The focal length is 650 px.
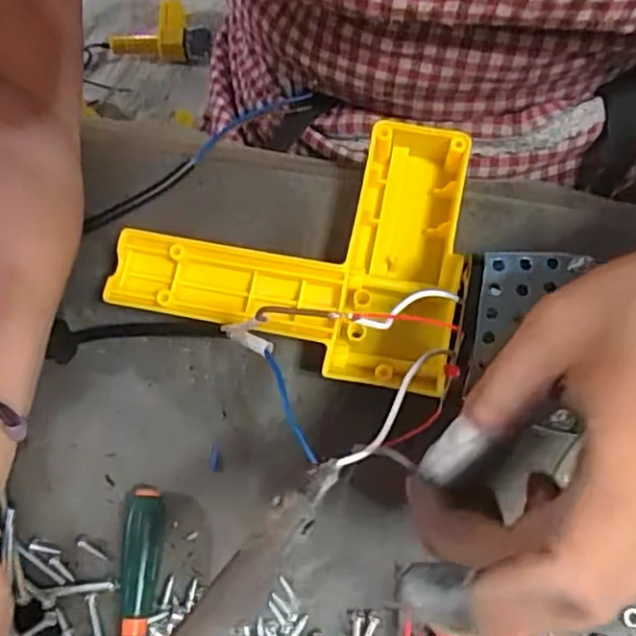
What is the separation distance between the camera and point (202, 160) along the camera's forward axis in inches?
13.18

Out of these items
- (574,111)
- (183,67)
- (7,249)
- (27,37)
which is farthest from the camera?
(183,67)

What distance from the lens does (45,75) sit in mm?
291

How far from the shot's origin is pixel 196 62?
1.532 meters

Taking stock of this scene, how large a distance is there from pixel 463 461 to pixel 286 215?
0.172 meters

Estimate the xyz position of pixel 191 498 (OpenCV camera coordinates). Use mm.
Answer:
(-55, 79, 283)

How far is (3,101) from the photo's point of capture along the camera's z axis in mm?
271

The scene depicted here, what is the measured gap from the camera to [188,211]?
0.330 m

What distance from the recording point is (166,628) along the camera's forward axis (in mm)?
268

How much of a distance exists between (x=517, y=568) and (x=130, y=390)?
21.2 centimetres

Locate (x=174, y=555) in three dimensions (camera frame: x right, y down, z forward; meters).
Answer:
(-0.062, 0.102, 0.277)

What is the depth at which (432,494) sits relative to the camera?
18.1cm

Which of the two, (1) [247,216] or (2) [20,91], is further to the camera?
(1) [247,216]

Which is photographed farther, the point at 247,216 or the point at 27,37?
the point at 247,216

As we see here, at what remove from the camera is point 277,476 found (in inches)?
10.90

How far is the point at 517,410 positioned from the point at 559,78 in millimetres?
225

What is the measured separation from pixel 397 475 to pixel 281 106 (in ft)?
0.939

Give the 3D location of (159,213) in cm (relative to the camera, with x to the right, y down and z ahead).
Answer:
(-8.1, -5.3, 33.0)

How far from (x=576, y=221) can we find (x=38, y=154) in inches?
9.46

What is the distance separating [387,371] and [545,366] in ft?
0.309

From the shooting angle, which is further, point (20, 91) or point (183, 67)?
point (183, 67)

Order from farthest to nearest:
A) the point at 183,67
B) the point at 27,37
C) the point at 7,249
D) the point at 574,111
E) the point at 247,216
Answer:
the point at 183,67 → the point at 574,111 → the point at 247,216 → the point at 27,37 → the point at 7,249

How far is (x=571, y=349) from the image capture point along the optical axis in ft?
0.550
